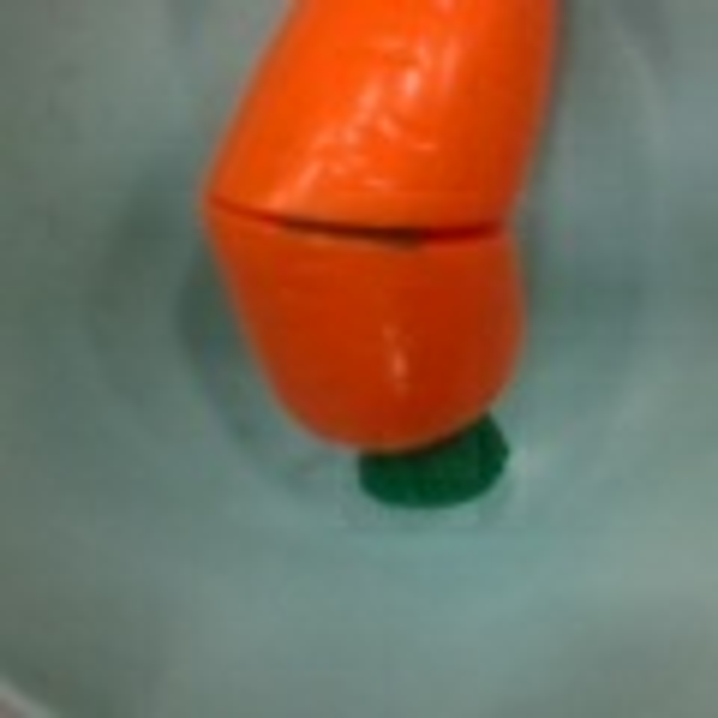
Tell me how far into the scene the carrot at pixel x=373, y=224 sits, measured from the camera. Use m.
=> About 0.092 m.
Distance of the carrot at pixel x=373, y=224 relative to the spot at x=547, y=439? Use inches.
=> About 2.3 in.
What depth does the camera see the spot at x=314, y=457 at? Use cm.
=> About 13.7 cm.
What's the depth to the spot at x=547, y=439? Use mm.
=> About 138 mm.
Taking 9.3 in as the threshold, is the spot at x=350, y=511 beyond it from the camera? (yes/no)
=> No.
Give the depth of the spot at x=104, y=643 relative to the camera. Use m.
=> About 0.106 m.
